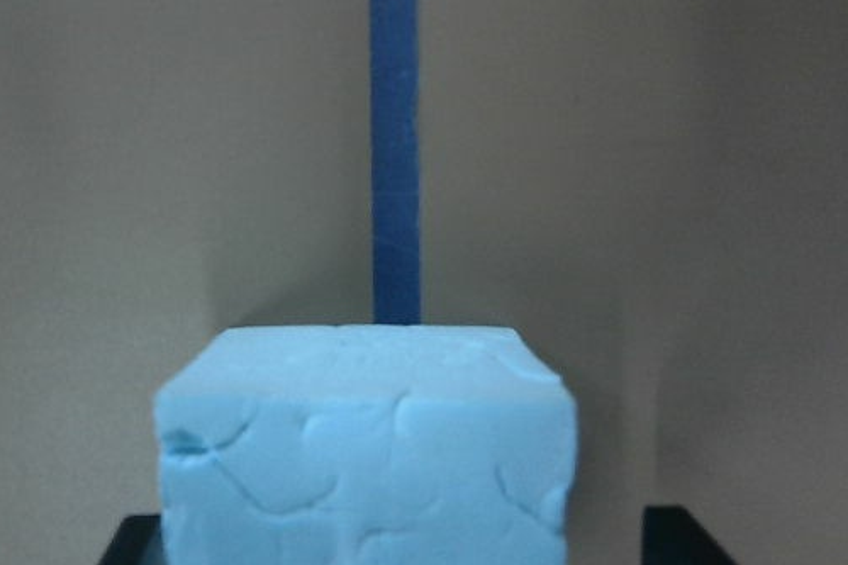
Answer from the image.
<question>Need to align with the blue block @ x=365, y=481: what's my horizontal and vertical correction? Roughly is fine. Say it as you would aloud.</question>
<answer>one centimetre to the left, three centimetres up</answer>
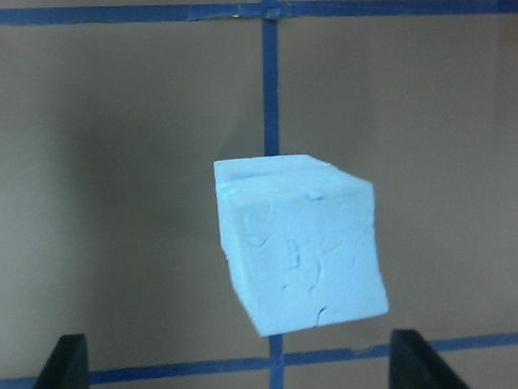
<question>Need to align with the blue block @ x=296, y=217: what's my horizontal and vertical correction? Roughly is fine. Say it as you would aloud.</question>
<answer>three centimetres to the right, three centimetres up</answer>
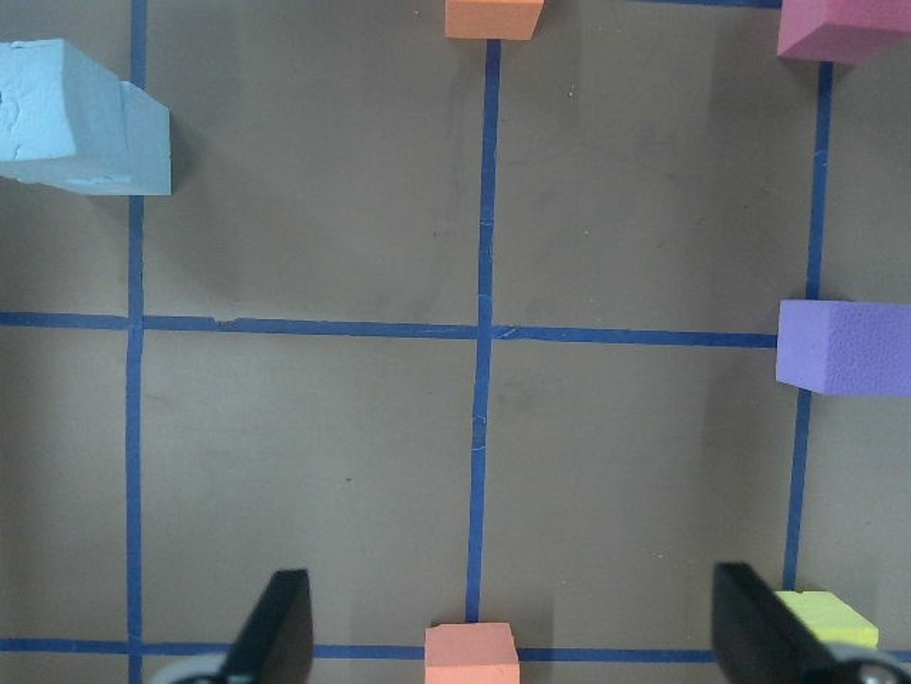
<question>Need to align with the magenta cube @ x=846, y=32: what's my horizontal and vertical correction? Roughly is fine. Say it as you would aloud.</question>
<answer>twenty-three centimetres to the right, twenty-two centimetres up</answer>
